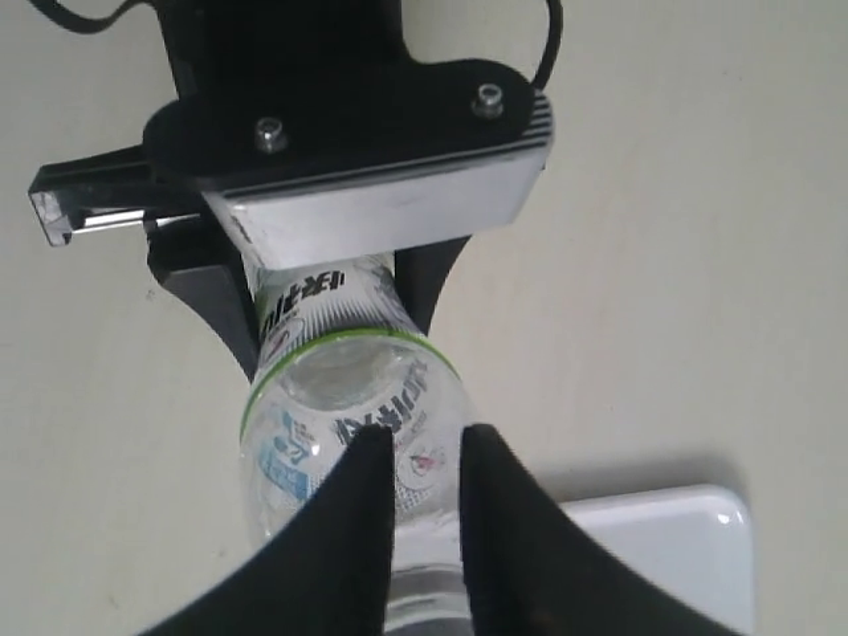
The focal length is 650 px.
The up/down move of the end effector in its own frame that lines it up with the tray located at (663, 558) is 0.20 metres down.
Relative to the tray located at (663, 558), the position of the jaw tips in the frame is higher.
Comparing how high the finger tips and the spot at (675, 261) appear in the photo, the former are lower.
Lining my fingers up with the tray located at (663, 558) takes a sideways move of 0.14 metres to the right.
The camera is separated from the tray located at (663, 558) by 0.38 metres.
